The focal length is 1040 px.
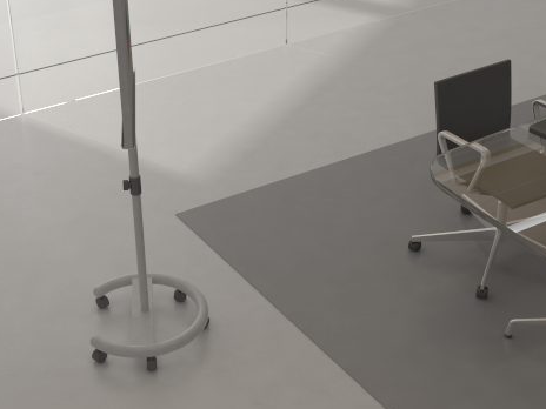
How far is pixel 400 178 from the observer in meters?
5.42

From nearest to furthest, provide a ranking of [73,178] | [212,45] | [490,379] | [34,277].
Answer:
1. [490,379]
2. [34,277]
3. [73,178]
4. [212,45]

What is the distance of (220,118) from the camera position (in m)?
6.04

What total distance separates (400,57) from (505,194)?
10.1 ft

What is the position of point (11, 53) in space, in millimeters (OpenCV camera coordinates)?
(-1507, -873, 5889)

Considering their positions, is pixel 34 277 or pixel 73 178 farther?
pixel 73 178

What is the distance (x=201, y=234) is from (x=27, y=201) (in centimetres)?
96

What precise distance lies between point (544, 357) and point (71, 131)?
2968mm

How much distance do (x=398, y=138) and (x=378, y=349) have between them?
1860mm

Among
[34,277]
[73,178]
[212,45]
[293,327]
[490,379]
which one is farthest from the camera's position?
[212,45]

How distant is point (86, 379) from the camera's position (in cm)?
406

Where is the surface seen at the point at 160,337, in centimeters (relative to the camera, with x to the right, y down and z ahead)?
(-46, 55, 428)

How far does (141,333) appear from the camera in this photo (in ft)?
13.6

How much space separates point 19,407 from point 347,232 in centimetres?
181

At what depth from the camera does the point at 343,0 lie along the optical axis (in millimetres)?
7083

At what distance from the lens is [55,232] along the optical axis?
4979 mm

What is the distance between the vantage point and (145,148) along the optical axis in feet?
18.8

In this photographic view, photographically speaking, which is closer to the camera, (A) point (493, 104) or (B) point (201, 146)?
(A) point (493, 104)

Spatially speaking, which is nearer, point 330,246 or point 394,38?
point 330,246

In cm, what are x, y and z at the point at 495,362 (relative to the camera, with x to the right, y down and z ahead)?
(86, 61, 417)

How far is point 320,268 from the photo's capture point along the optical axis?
15.5 feet

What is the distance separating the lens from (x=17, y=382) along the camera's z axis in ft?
13.2

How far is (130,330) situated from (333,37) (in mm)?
3375
